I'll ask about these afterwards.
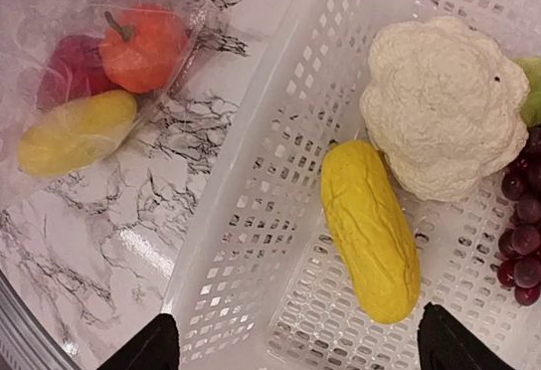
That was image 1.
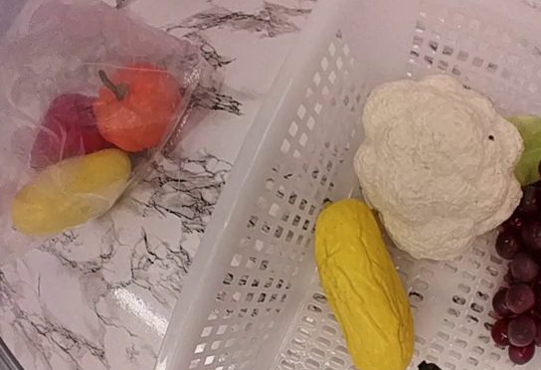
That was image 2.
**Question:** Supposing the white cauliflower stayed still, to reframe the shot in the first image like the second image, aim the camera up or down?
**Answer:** up

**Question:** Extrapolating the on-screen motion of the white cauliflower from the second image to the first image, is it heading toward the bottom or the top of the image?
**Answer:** the top

